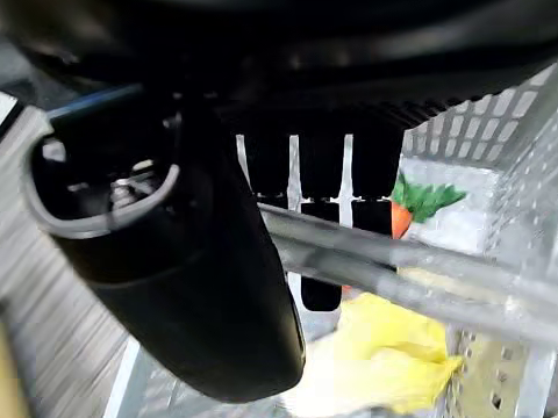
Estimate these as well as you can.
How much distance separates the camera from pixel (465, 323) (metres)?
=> approx. 0.123 metres
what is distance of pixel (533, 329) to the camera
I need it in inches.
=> approx. 4.6 inches
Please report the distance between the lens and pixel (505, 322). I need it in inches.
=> approx. 4.7 inches
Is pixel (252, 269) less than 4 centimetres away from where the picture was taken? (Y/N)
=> N
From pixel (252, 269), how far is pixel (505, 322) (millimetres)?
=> approx. 106 millimetres
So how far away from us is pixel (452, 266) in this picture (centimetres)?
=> approx. 12.3 centimetres
